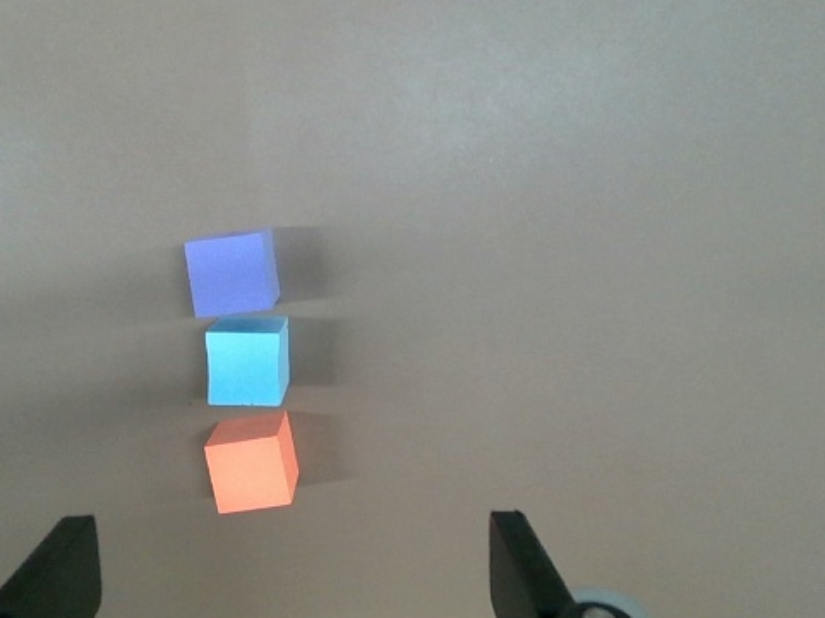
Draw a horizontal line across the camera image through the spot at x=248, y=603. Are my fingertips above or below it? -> above
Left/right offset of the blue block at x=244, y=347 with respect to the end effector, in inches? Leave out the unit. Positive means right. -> -2
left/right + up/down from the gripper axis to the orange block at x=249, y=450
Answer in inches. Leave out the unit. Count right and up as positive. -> [-2, -5]
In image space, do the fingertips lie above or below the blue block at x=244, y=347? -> below
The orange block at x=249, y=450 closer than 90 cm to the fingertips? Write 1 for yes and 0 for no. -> 1
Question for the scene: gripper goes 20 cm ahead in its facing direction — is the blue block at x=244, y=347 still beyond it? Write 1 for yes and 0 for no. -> 1
